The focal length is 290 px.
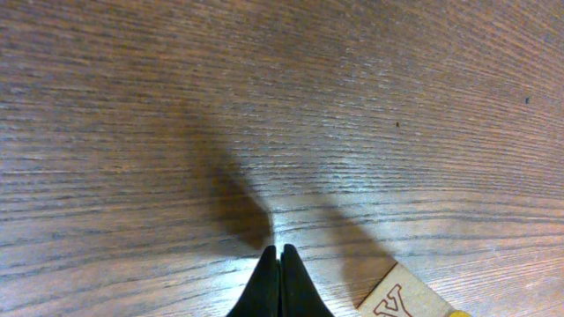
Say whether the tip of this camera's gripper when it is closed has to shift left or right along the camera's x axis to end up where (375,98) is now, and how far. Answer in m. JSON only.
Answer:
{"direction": "right", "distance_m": 0.034}

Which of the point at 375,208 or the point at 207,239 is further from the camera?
the point at 375,208

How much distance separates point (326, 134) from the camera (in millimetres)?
97

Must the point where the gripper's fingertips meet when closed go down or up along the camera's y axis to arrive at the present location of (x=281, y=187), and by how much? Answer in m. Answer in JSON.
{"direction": "up", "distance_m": 0.024}

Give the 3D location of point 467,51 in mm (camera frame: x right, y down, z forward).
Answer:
(73, -43, 112)

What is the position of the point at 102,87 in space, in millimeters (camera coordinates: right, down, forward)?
(-42, -17, 67)

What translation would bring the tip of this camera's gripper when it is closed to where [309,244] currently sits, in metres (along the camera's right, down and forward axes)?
(0.011, -0.001, 0.014)

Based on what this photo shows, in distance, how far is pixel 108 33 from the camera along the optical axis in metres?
0.06

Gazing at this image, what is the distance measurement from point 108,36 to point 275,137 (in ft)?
0.16

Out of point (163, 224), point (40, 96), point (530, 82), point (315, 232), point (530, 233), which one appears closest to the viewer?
point (40, 96)

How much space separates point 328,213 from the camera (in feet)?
0.36

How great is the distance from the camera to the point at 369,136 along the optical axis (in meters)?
0.10

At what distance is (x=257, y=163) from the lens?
0.09m

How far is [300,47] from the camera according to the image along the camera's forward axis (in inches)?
3.29

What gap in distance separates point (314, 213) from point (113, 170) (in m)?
0.07

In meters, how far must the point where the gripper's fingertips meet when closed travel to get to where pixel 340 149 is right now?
0.04

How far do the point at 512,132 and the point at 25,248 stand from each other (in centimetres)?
19.8

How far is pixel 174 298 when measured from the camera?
92mm

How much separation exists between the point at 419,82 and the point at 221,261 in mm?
97

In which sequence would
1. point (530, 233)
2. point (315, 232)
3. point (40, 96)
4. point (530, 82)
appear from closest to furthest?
point (40, 96) < point (315, 232) < point (530, 82) < point (530, 233)

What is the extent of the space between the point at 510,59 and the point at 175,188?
5.82 inches

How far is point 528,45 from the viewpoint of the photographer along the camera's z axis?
12.7cm

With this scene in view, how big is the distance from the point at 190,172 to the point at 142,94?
0.079ft

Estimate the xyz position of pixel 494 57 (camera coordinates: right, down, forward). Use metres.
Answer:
(0.090, -0.043, 0.120)

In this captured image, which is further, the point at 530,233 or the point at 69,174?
the point at 530,233

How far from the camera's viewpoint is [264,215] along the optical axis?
0.317ft

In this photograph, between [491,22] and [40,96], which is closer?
[40,96]
